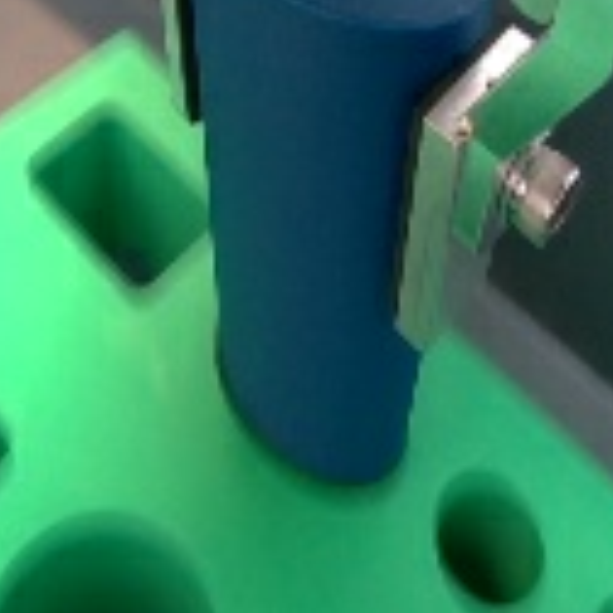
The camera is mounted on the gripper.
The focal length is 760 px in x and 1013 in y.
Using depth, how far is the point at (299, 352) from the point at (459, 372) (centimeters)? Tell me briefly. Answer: 6.1 cm or so.
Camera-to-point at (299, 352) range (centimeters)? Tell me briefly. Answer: 15.8 cm or so.
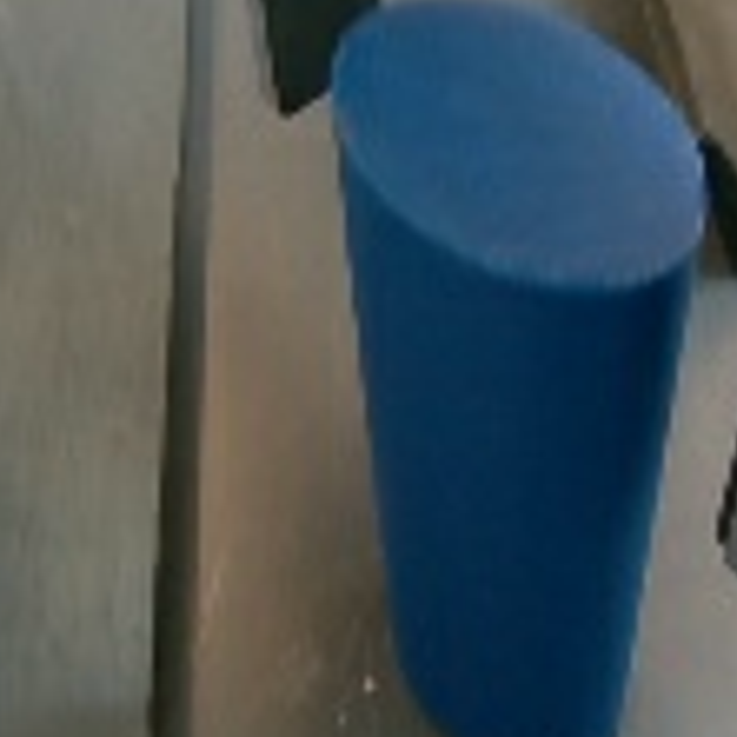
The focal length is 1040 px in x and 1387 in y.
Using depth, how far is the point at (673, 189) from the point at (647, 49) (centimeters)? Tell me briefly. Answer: 18.9 cm or so.
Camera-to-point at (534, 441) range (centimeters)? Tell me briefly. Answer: 13.3 cm or so.
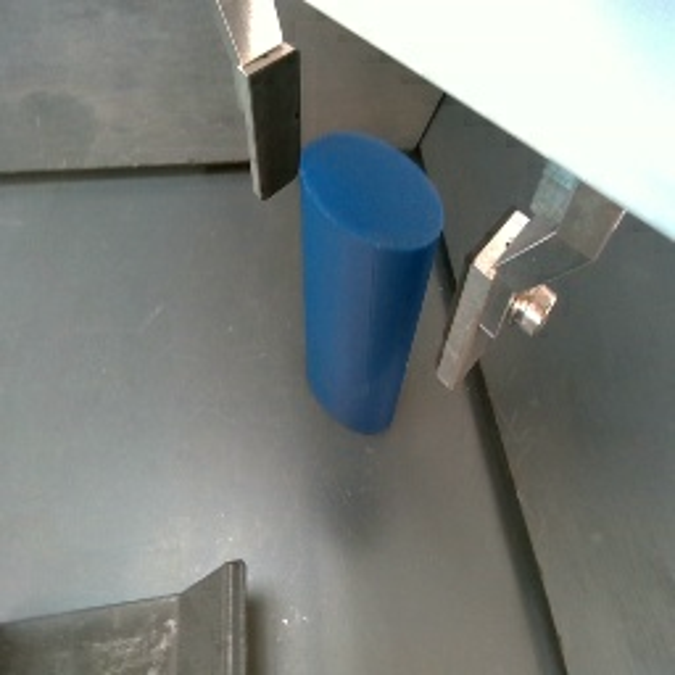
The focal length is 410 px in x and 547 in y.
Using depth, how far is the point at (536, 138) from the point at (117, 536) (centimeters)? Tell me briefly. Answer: 19.6 cm or so.
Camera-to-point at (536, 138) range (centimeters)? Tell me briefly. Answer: 7.2 cm or so.
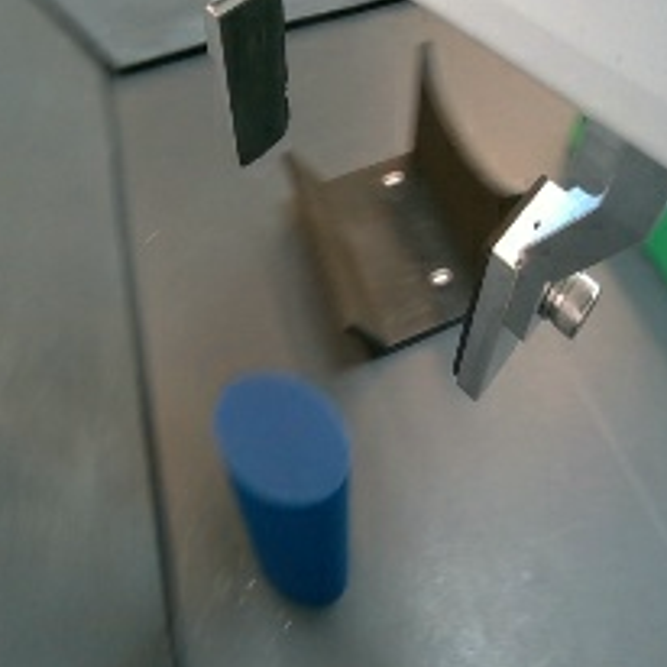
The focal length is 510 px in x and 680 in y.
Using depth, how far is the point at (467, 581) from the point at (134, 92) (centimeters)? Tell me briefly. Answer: 39.9 cm or so.
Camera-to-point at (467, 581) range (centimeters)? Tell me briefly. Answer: 25.4 cm or so.
